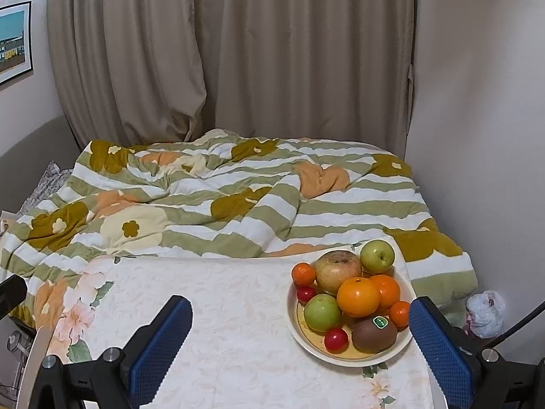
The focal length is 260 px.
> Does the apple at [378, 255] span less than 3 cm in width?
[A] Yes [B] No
[B]
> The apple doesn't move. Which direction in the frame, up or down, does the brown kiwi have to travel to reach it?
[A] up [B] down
[A]
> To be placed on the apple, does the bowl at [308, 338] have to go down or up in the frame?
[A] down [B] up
[B]
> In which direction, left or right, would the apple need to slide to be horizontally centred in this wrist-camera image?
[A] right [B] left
[B]
